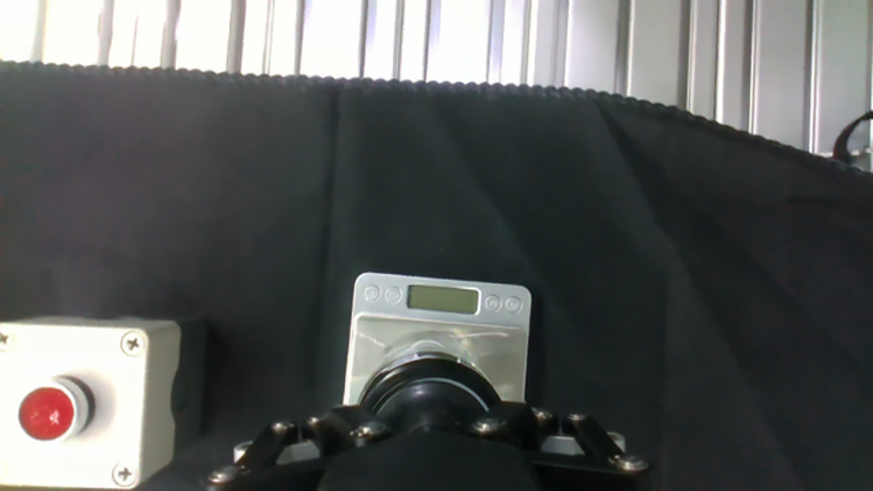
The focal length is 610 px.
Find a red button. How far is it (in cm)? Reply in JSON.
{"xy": [47, 413], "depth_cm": 27.3}
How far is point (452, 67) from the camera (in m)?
0.386
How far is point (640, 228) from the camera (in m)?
0.381
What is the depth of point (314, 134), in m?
0.380
